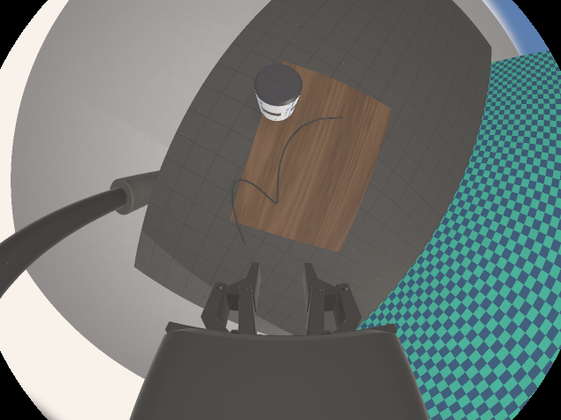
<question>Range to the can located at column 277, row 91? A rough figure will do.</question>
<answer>About 9 inches.</answer>
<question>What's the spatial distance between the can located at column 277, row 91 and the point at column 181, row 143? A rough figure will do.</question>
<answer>9 inches</answer>
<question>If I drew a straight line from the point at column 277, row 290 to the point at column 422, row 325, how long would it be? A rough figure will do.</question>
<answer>About 17 inches.</answer>
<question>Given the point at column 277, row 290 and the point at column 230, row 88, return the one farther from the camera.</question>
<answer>The more distant is the point at column 277, row 290.</answer>
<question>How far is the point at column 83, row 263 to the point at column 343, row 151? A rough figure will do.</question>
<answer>Estimated: 104 inches.</answer>
